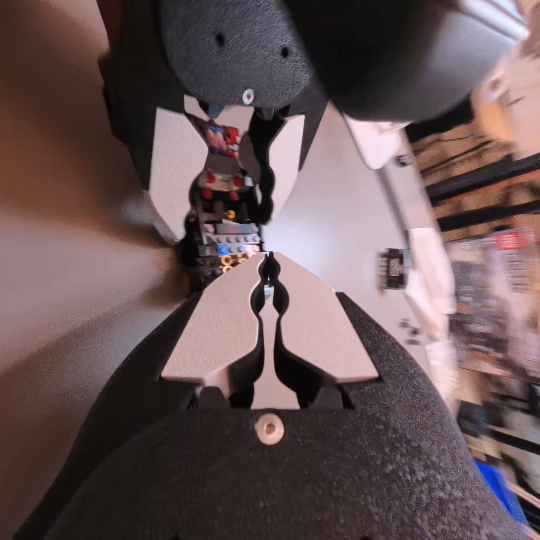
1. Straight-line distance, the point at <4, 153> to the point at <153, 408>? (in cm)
16.8 centimeters
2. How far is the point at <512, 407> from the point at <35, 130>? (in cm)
393.9 centimeters
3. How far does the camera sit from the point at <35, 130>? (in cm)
13.4 centimeters
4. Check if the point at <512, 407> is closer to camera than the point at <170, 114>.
no
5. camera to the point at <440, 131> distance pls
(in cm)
176.6 centimeters
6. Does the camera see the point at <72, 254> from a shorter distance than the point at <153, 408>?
no
